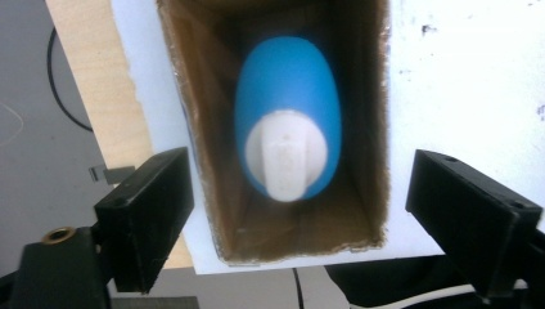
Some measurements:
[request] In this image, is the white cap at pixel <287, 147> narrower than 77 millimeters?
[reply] yep
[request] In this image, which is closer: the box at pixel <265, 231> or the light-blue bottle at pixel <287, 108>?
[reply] the light-blue bottle
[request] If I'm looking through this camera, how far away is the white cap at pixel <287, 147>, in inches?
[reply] ~4 inches
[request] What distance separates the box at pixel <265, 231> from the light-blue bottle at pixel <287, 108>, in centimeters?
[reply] ~10 centimeters
